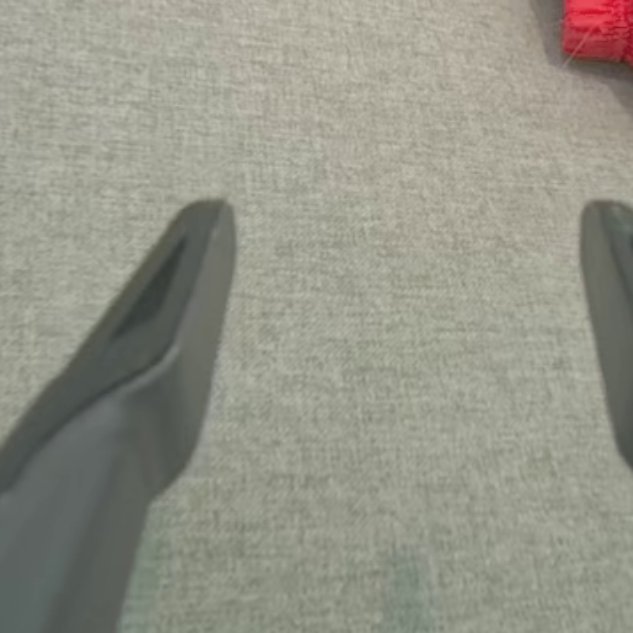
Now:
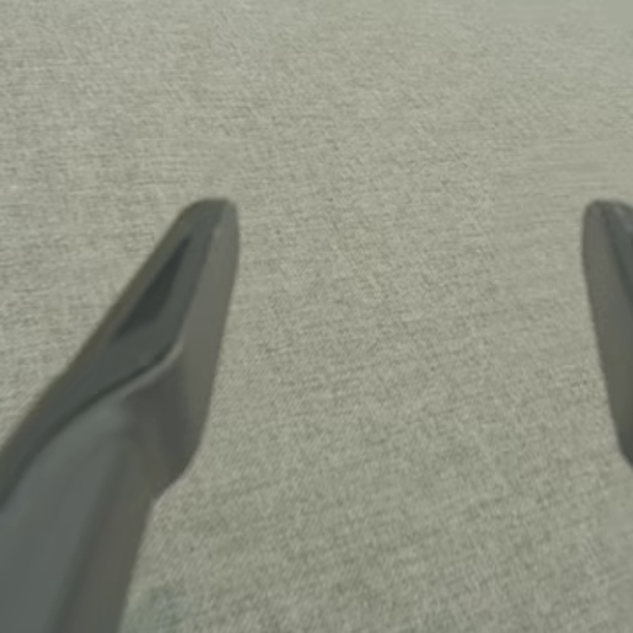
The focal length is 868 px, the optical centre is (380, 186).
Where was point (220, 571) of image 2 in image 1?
[527, 138]
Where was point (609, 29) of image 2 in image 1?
out of view
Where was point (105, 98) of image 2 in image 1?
out of view
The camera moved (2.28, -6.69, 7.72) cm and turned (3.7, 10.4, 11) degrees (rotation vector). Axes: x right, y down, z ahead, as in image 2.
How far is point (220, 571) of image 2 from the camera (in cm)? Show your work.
Same point in image 1: (527, 138)
Lens distortion: small
With the camera's turn undone = (527, 138) rotated by (-3.7, -10.4, -11) degrees = (363, 182)
Parallax in y = 182 - 571 = -389 px
Pixels from centre = 182 - 186 = -4 px
Depth = (focal length * move down - pixels from centre * move ahead) / parallax = (868 * (-6.69) - (-4) * 7.72) / (-389) = (-5806.92 - (-30.88)) / (-389) = -5776.04 / (-389) = 14.8 cm
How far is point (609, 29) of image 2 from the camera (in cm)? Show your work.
Same point in image 1: out of view, so can't triangulate
Depth by eye ~ 39.6 cm
